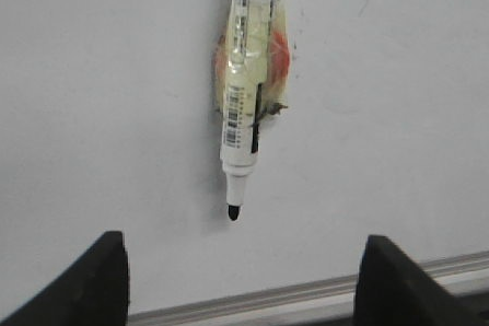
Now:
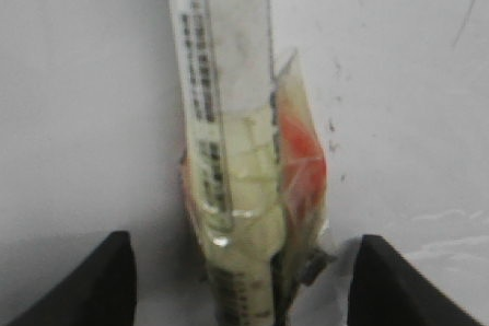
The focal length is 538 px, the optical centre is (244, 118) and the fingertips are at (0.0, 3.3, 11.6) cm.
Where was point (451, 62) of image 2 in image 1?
[358, 23]
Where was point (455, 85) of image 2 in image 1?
[359, 36]
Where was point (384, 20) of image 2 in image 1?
out of view
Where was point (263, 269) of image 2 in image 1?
[253, 87]
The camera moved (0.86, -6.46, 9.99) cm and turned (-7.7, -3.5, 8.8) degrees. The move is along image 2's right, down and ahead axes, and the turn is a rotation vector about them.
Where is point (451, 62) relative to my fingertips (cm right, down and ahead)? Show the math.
Match in image 1: (358, 23)
Lens distortion: small
With the camera's turn undone = (358, 23) rotated by (7.7, 3.5, -8.8) degrees = (375, -76)
Parallax in y = -76 - 62 = -138 px
Pixels from centre = -76 - 118 = -194 px
Depth = (focal length * move down - pixels from centre * move ahead) / parallax = (538 * (-6.46) - (-194) * 9.99) / (-138) = (-3475.48 - (-1938.06)) / (-138) = -1537.42 / (-138) = 11.1 cm
Right of the camera = (x - centre x) * depth / focal length = (451 - 244) * 11.1 / 538 = 4.3 cm
Down from the camera = (y - centre y) * depth / focal length = (62 - 118) * 11.1 / 538 = -1.2 cm
Offset = (right, down, depth) - fingertips = (4.3, -1.2, 11.1) - (0.0, 3.3, 11.6) = (4.3, -4.5, -0.5) cm
If I closed now, would that point be between the fingertips? no
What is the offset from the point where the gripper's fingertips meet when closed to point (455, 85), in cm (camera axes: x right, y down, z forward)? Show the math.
Match in image 1: (359, 36)
Lens distortion: small
With the camera's turn undone = (359, 36) rotated by (7.7, 3.5, -8.8) degrees = (378, -62)
Parallax in y = -62 - 85 = -147 px
Pixels from centre = -62 - 118 = -180 px
Depth = (focal length * move down - pixels from centre * move ahead) / parallax = (538 * (-6.46) - (-180) * 9.99) / (-147) = (-3475.48 - (-1798.2)) / (-147) = -1677.28 / (-147) = 11.4 cm
Right of the camera = (x - centre x) * depth / focal length = (455 - 244) * 11.4 / 538 = 4.5 cm
Down from the camera = (y - centre y) * depth / focal length = (85 - 118) * 11.4 / 538 = -0.7 cm
Offset = (right, down, depth) - fingertips = (4.5, -0.7, 11.4) - (0.0, 3.3, 11.6) = (4.5, -4.0, -0.2) cm
If I closed now, would that point be between the fingertips? no
